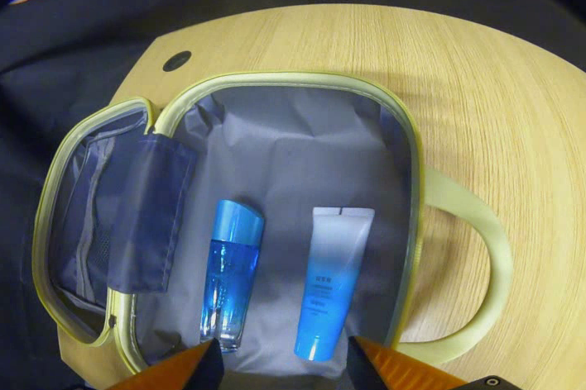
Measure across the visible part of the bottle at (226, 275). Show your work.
Actual size ≈ 3.9 cm
Edge pixels: (206, 272), (252, 280)
Size in pixels = √((252 − 206)² + (280 − 272)²) = 47 px
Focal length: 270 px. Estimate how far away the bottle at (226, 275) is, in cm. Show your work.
Depth = focal length × actual size / size in pixels = 270 × 3.9 / 47 = 22.4 cm
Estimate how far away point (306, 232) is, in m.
0.22
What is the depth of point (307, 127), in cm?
22.0
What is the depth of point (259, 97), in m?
0.21
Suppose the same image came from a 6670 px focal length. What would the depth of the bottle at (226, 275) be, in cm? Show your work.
Depth = focal length × actual size / size in pixels = 6670 × 3.9 / 47 = 553.5 cm
